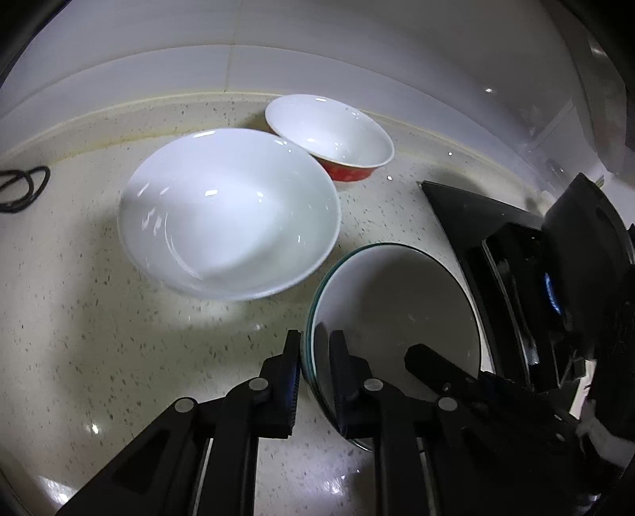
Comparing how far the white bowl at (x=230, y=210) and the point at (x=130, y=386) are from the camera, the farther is the white bowl at (x=230, y=210).
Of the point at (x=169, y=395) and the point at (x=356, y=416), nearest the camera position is the point at (x=356, y=416).
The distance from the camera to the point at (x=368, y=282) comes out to 14 centimetres.
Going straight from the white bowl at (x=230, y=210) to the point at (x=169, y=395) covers 14 centimetres.
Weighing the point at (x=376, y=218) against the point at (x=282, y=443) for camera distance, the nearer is the point at (x=282, y=443).
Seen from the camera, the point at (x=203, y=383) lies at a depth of 12 centimetres.
